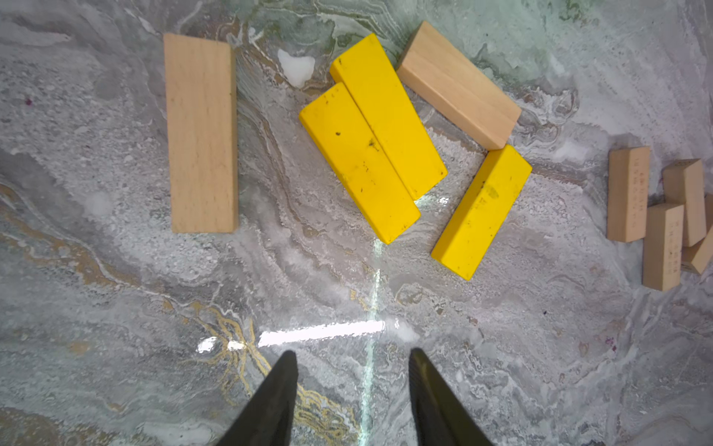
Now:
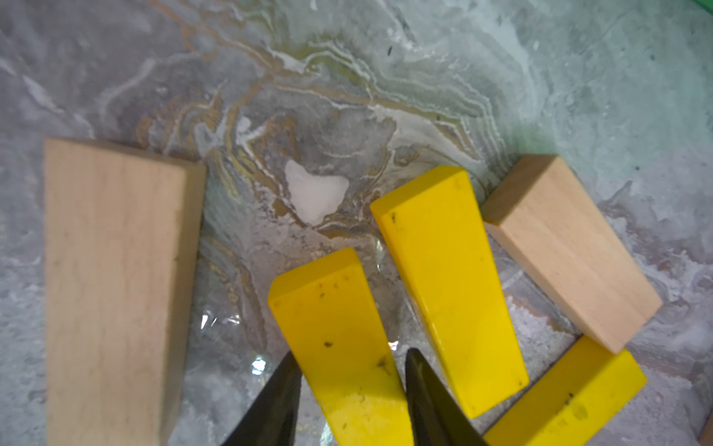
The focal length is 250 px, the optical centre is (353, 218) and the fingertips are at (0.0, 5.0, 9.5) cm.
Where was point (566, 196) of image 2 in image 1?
[436, 43]
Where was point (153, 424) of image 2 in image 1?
[229, 202]
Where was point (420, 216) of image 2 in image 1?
[355, 60]
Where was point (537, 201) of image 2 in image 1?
[419, 47]
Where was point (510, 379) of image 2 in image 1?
[435, 171]
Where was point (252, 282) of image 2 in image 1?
[270, 127]
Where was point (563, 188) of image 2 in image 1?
[433, 38]
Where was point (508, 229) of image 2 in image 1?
[407, 66]
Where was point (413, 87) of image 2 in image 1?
[339, 1]
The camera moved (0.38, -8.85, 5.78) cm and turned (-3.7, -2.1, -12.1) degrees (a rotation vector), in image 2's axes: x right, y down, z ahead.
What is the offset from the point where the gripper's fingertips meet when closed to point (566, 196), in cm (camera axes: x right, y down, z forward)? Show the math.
In image 1: (436, 43)
Lens distortion: small, but non-square pixels can throw off triangulation
Depth by eye ~ 8.4 cm
Right of the camera = (x - centre x) * depth / focal length = (566 - 353) * 8.4 / 250 = 7.2 cm
Down from the camera = (y - centre y) * depth / focal length = (196 - 218) * 8.4 / 250 = -0.7 cm
From the fingertips = (right, down, depth) - fingertips = (7.2, -0.7, 8.4) - (0.0, 5.0, 9.5) = (7.2, -5.7, -1.1) cm
Between the fingers? no
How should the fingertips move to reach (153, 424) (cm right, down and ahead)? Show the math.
In image 1: (229, 202)
Lens distortion: small
Without the rotation = (229, 202) rotated by (3.7, 2.1, 12.1) degrees = (247, 162)
Parallax in y = 162 - 424 = -262 px
Pixels from centre = 162 - 218 = -56 px
Depth = (focal length * move down - pixels from centre * move ahead) / parallax = (250 * (-8.85) - (-56) * 5.78) / (-262) = (-2212.5 - (-323.68)) / (-262) = -1888.82 / (-262) = 7.2 cm
Right of the camera ~ -5.8 cm
Down from the camera ~ 5.6 cm
From the fingertips = (right, down, depth) - fingertips = (-5.8, 5.6, 7.2) - (0.0, 5.0, 9.5) = (-5.8, 0.6, -2.3) cm
Between the fingers? no
